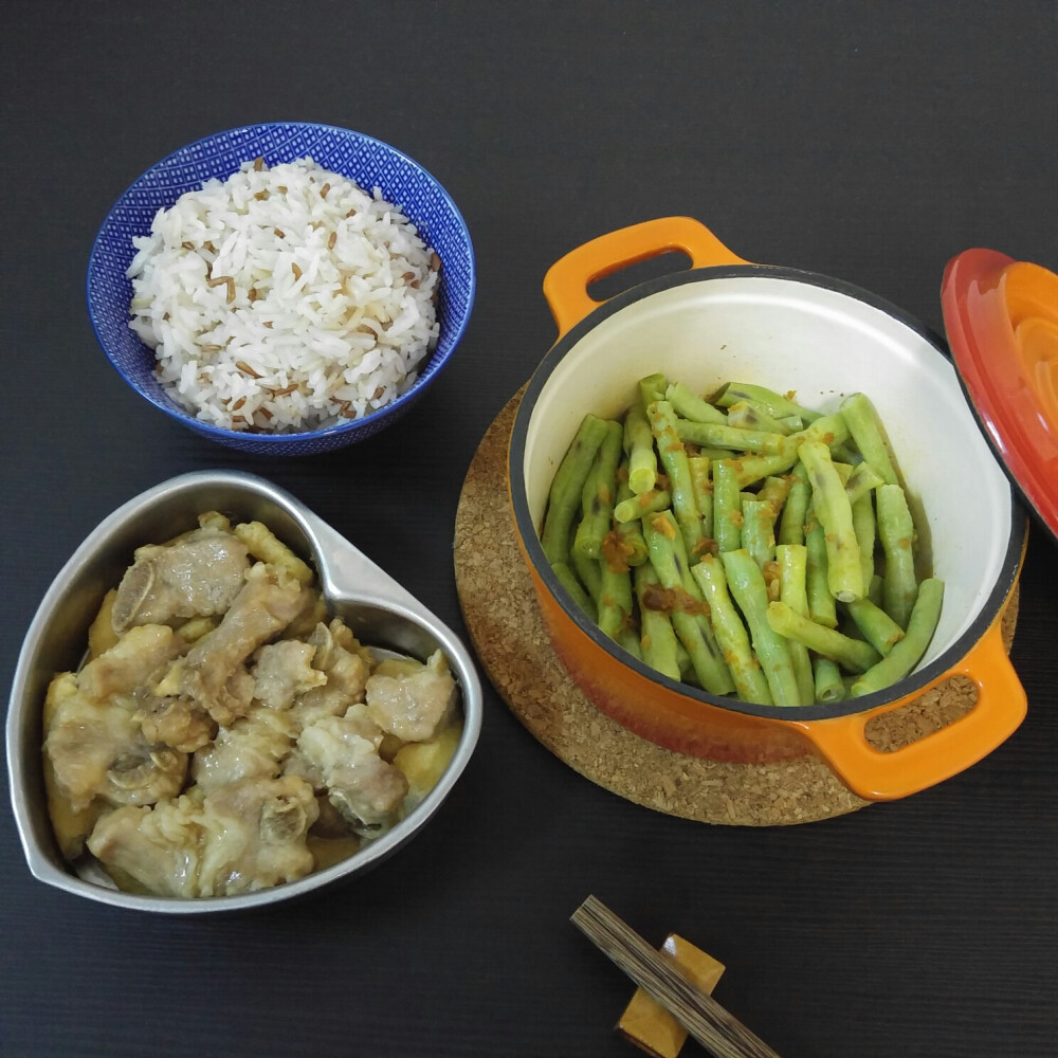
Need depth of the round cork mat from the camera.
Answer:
The distance between the lens and the round cork mat is 42.0cm.
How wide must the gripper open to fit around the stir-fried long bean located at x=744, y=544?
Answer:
The estimated width of the stir-fried long bean located at x=744, y=544 is 12.6cm.
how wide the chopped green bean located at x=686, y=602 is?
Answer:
The width of the chopped green bean located at x=686, y=602 is 1.0cm.
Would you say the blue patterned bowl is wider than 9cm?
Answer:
Yes.
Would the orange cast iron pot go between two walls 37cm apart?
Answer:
Yes.
